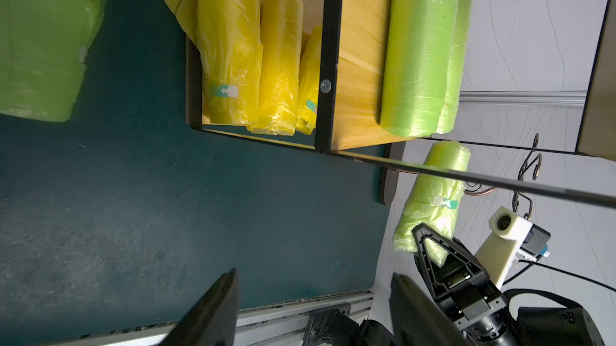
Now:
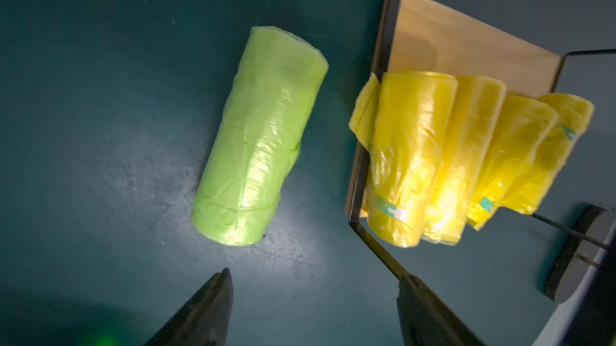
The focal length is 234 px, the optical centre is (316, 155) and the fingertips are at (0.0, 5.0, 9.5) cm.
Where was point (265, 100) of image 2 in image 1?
out of view
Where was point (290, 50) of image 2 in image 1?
out of view
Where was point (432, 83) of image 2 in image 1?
out of view
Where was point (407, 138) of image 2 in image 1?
[222, 11]
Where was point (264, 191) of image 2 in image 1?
[50, 38]
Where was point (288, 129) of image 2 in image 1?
out of view
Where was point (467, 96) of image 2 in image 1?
[275, 2]
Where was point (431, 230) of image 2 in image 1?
[270, 122]
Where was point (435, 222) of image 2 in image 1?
[271, 114]
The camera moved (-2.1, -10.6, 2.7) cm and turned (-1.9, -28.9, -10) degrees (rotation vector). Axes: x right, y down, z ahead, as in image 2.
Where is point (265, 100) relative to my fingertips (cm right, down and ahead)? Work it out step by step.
Match in image 1: out of view, so can't triangulate
Estimated depth ≈ 13.7 cm
Right of the camera ≈ -3.0 cm
Down from the camera ≈ -3.0 cm
Offset = (right, down, depth) - fingertips = (-3.0, -3.0, 13.7) - (0.0, 5.0, 9.5) = (-3.0, -8.0, 4.2) cm
Would the fingertips close on that exact spot? no
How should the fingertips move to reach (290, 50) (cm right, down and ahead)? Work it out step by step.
Match in image 1: out of view, so can't triangulate
Estimated depth ≈ 13.2 cm
Right of the camera ≈ -1.5 cm
Down from the camera ≈ -5.5 cm
Offset = (right, down, depth) - fingertips = (-1.5, -5.5, 13.2) - (0.0, 5.0, 9.5) = (-1.5, -10.5, 3.7) cm
Would the fingertips close on that exact spot? no
